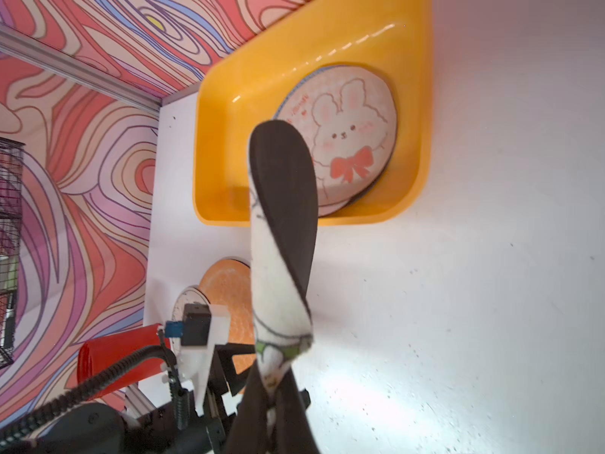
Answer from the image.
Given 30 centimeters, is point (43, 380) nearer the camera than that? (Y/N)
N.
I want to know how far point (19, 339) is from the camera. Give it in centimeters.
Close to 48.4 centimeters.
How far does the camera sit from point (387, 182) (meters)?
That's 0.309 meters.
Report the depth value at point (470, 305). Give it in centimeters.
I'd estimate 27.2 centimeters.
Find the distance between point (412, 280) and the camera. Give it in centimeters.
I'd estimate 30.1 centimeters.
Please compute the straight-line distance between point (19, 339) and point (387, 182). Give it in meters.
It's about 0.773 meters.
